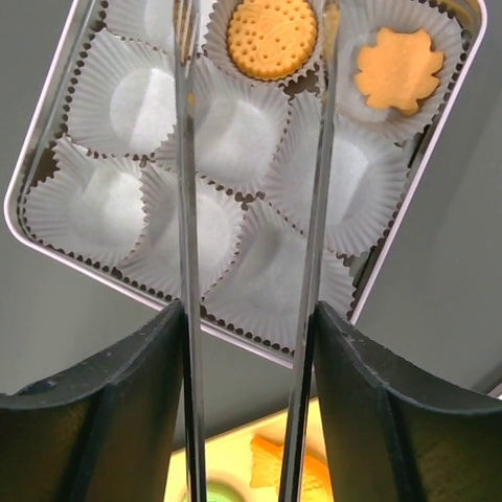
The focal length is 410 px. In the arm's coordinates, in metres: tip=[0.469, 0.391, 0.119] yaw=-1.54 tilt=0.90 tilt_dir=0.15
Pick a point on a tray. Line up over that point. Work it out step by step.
Tray: at (35, 166)
Where the gripper would land: (273, 293)
Error right in the image ≈ -0.121 m
Error up in the image ≈ 0.067 m
Image right, in the arm's axes = (cos(yaw), sin(yaw)) = (cos(-1.54), sin(-1.54)) = (0.031, -1.000)
Image up, in the arm's axes = (-sin(yaw), cos(yaw)) = (1.000, 0.031)
Move = error right × image right + error up × image up = -0.121 × (0.031, -1.000) + 0.067 × (1.000, 0.031) = (0.063, 0.123) m
New position = tip + move = (0.469, 0.391) + (0.063, 0.123) = (0.532, 0.514) m
Length of the move = √(0.063² + 0.123²) = 0.138 m
Lined up before moving (within 0.02 m)? 0.138 ≥ 0.02, so no
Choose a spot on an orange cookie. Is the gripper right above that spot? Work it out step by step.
Orange cookie: at (272, 33)
Where the gripper would land: (273, 293)
Error right in the image ≈ 0.000 m
Error up in the image ≈ 0.140 m
Image right, in the arm's axes = (cos(yaw), sin(yaw)) = (cos(-1.54), sin(-1.54)) = (0.031, -1.000)
Image up, in the arm's axes = (-sin(yaw), cos(yaw)) = (1.000, 0.031)
Move = error right × image right + error up × image up = 0.000 × (0.031, -1.000) + 0.140 × (1.000, 0.031) = (0.140, 0.004) m
New position = tip + move = (0.469, 0.391) + (0.140, 0.004) = (0.609, 0.395) m
Length of the move = √(0.140² + 0.004²) = 0.140 m
Lined up (within 0.02 m)? 0.140 ≥ 0.02, so no
